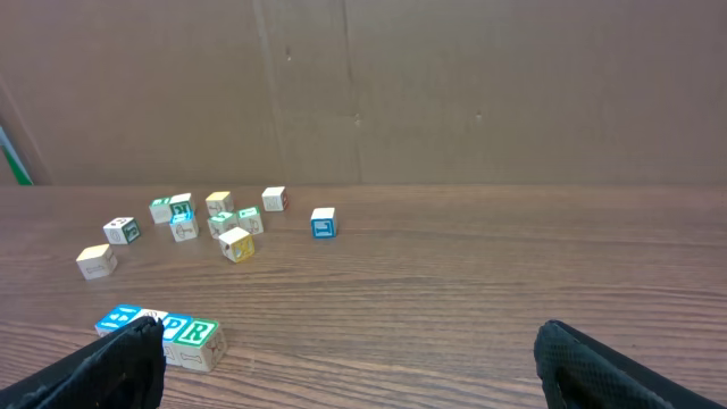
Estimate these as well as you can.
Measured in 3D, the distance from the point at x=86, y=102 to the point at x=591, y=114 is 92 centimetres.
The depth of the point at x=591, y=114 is 52 centimetres.
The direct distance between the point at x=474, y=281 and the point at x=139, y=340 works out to 35 centimetres.
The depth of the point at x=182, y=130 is 71 centimetres.
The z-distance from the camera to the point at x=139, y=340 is 8 centimetres.
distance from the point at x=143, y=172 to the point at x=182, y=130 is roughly 16 centimetres
